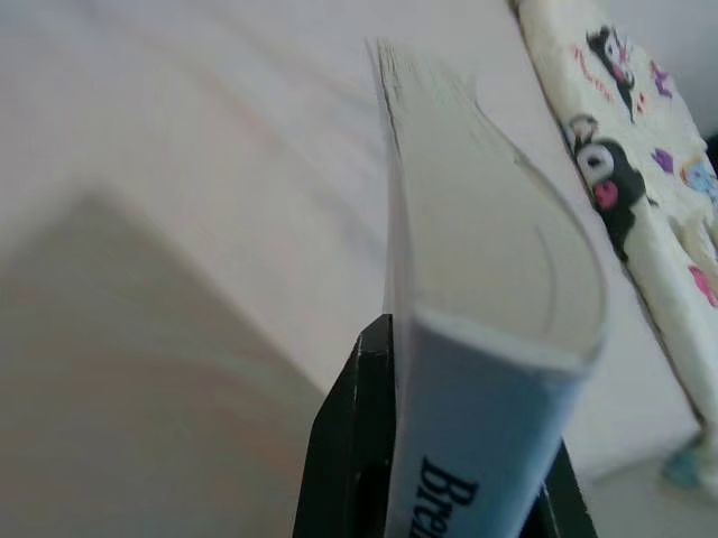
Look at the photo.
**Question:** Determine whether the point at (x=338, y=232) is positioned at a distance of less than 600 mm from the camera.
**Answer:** Yes.

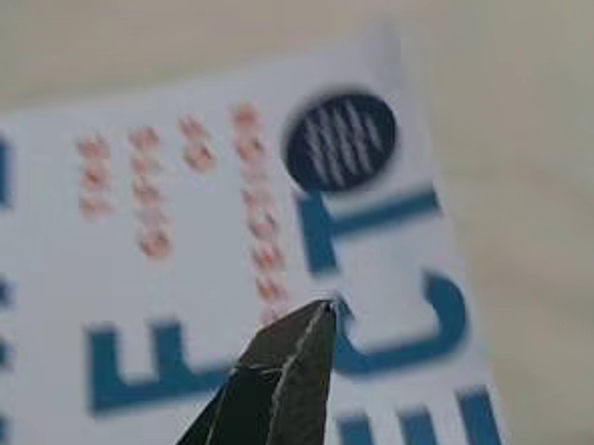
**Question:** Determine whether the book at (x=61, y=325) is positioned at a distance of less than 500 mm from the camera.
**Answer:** Yes.

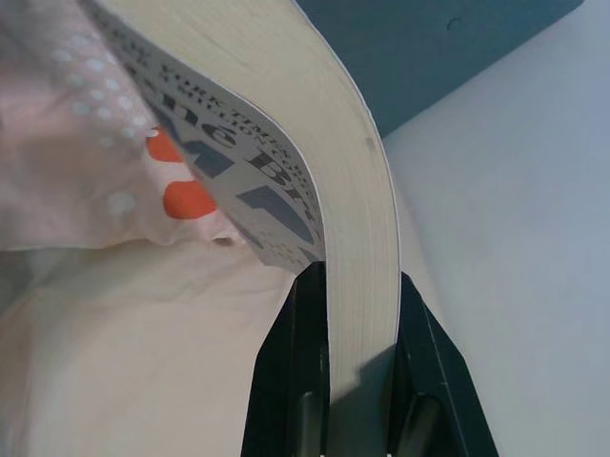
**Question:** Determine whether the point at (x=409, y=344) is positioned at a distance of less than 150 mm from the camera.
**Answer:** Yes.

